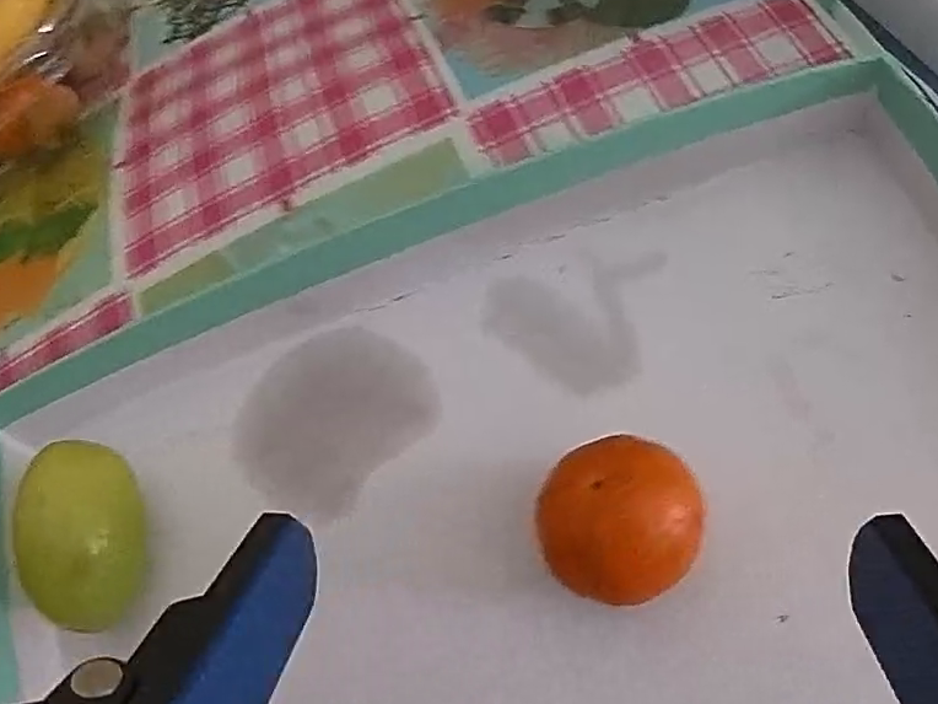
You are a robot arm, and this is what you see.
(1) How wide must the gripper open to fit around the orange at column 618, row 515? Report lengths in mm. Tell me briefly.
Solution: Side to side, the width of the orange at column 618, row 515 is about 35 mm.
